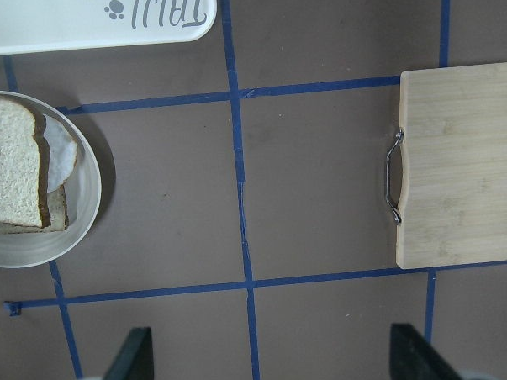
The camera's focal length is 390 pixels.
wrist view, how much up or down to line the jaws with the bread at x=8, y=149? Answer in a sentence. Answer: Go 3.0 inches up.
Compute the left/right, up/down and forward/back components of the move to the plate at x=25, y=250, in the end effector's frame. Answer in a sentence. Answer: Go 10.9 inches left, 1.9 inches down and 12.4 inches forward.
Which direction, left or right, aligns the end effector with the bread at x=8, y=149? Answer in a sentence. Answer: I'd say left.
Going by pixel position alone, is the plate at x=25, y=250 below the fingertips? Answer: No.
